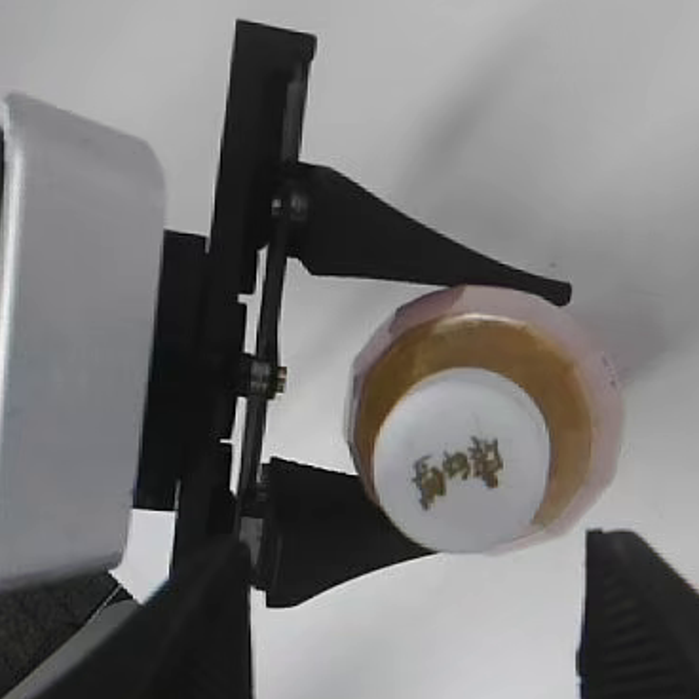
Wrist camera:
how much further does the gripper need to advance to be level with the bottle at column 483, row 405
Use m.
About 0.058 metres along the axis.

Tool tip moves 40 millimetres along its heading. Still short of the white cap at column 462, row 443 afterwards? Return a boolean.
True

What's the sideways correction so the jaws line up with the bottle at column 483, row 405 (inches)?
0.5 inches to the right, more or less.

